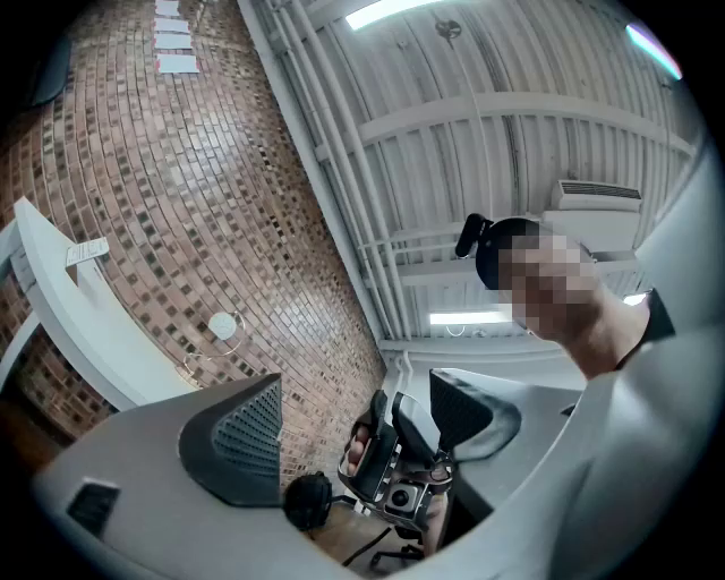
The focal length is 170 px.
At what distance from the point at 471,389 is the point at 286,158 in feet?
5.70

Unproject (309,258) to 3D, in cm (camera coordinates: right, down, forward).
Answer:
(-42.1, -23.6, 146.2)

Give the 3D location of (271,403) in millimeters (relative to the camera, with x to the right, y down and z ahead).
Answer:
(-52, 72, 85)

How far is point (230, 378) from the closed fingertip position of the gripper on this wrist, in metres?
1.11

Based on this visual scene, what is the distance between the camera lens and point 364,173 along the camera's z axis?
4.655 ft

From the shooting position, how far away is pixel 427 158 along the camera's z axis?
58.41 inches

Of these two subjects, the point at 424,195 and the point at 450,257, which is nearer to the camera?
the point at 424,195

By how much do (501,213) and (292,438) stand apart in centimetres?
304.5

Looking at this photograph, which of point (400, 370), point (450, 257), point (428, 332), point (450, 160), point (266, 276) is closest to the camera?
point (266, 276)

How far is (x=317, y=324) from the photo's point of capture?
4.956 feet

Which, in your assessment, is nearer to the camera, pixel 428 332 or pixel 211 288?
pixel 211 288

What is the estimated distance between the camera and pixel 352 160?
1.65 metres

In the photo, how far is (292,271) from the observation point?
128.3 cm

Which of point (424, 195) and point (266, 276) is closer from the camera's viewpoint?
point (266, 276)

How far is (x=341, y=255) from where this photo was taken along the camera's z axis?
75.04 inches

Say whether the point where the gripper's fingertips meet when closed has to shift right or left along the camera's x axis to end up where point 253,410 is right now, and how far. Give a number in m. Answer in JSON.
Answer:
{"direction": "left", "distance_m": 0.061}

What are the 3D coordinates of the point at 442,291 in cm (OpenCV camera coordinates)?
(127.9, 9.3, 242.1)

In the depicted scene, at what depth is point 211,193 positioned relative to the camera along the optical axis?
2.342 feet

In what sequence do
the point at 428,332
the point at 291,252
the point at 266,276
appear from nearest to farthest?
the point at 266,276, the point at 291,252, the point at 428,332

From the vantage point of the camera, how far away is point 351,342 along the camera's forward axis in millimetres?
2037

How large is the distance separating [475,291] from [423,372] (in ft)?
5.59

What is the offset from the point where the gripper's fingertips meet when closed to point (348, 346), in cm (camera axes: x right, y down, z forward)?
(-11.9, 66.8, 185.0)

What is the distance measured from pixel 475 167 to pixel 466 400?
216.3 centimetres

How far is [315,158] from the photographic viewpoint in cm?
154.1

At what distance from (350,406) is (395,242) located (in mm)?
2170

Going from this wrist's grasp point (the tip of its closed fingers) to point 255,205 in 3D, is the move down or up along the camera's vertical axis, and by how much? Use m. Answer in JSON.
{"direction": "up", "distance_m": 0.591}

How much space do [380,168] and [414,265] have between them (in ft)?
4.35
